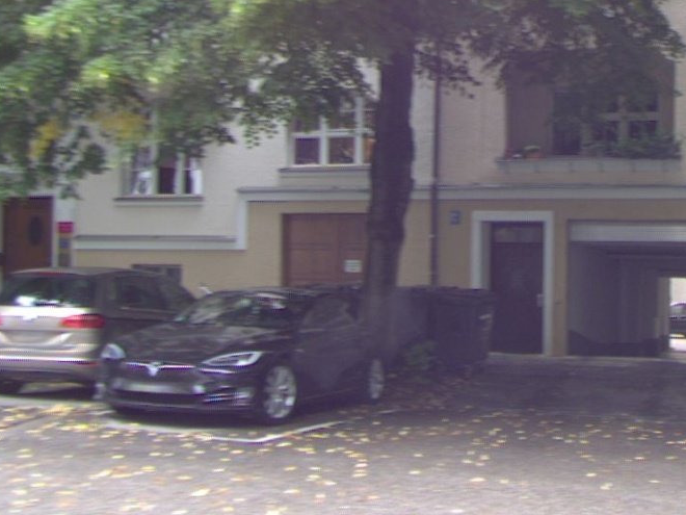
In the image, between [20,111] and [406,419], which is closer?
[406,419]

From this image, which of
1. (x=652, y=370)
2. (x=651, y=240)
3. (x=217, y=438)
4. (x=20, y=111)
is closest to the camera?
(x=217, y=438)

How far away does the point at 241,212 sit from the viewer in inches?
881

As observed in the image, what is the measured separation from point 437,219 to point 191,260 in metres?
5.61

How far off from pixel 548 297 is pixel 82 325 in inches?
402

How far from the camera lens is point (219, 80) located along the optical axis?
32.7 ft

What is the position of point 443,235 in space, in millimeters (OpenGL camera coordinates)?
(2051, 426, -20641)

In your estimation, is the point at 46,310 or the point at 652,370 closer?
the point at 46,310

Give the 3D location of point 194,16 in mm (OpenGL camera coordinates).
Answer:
(-1307, 2102, -9578)

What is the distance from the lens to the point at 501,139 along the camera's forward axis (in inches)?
817

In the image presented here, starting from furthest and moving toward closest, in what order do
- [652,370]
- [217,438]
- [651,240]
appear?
1. [651,240]
2. [652,370]
3. [217,438]

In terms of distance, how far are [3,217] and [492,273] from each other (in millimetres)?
12121

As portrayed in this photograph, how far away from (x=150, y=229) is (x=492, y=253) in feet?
25.3

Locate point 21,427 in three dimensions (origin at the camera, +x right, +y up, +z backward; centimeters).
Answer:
(-289, -149, -982)

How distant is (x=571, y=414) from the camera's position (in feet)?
39.2

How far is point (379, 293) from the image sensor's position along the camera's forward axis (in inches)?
593

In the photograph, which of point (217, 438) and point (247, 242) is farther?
point (247, 242)

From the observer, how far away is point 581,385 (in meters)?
14.5

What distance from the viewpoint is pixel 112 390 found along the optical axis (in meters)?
10.4

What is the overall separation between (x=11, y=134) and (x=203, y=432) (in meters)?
5.11

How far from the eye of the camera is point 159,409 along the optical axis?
1119 centimetres

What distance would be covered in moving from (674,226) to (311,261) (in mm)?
7603

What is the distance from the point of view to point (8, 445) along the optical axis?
8.80 m
